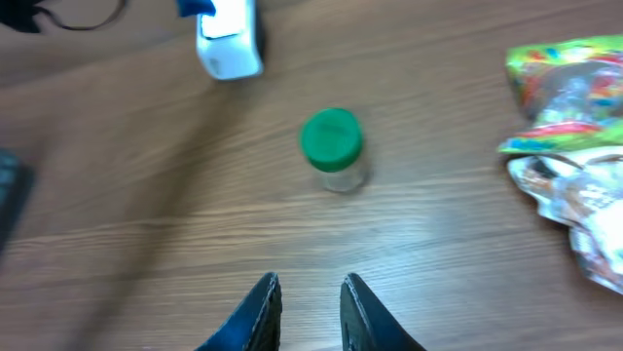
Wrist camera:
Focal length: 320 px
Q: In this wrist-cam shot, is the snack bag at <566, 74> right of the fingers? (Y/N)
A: Y
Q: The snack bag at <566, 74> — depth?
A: approximately 30.3 cm
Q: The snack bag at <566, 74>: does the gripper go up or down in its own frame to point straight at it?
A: up
